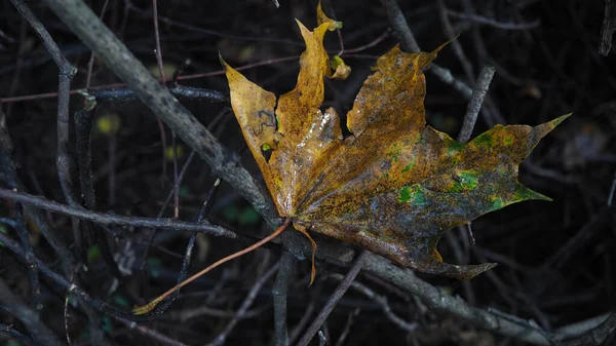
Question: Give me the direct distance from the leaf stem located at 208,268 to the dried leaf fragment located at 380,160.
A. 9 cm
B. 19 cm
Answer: A.

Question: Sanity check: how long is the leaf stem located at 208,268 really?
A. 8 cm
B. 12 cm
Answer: A.

